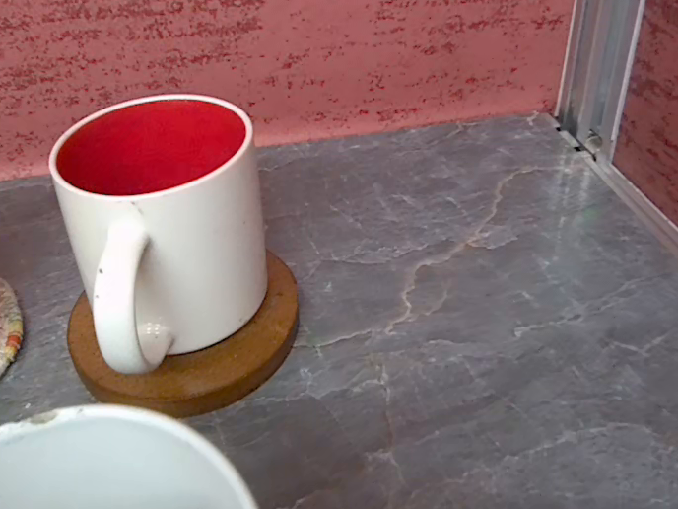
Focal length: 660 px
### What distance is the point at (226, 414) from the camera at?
I'd estimate 28.0cm.

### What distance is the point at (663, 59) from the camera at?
I'd estimate 45.3cm.

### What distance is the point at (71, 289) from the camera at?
I'd estimate 34.3cm.

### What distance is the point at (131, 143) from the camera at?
I'd estimate 29.8cm.

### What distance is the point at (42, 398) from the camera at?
I'd estimate 28.7cm.

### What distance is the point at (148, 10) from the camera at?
I'd estimate 41.9cm.

